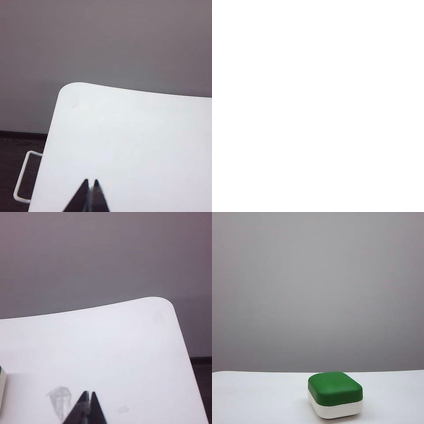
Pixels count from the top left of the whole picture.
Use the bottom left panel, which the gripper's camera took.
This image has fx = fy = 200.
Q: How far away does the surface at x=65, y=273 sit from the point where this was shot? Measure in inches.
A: 30.4 in
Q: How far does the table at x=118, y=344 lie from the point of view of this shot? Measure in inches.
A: 15.1 in
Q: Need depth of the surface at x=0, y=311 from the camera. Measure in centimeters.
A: 95.3 cm
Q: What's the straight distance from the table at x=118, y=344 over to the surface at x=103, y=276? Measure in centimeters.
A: 44.1 cm
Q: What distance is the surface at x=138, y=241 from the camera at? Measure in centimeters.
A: 66.9 cm
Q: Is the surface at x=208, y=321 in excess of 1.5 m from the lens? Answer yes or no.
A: no
